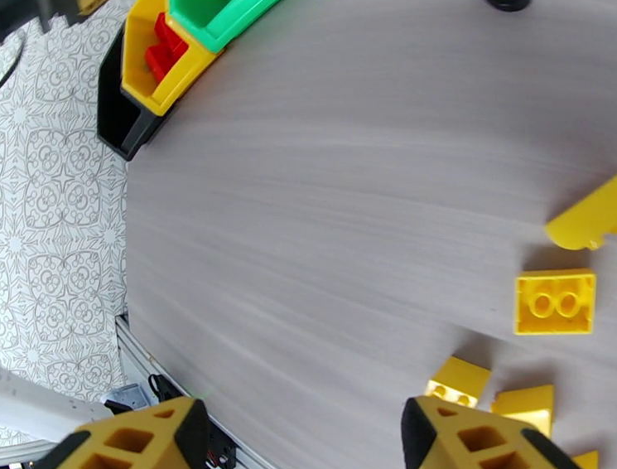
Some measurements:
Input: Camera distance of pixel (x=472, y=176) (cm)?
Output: approx. 19.2 cm
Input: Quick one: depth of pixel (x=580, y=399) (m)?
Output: approx. 0.142 m
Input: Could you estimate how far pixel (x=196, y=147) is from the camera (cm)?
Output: approx. 37.8 cm
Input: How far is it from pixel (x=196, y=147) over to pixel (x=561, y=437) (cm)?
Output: approx. 43.9 cm
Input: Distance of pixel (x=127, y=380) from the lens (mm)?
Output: approx. 620 mm
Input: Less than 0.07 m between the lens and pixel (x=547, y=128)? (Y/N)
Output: N
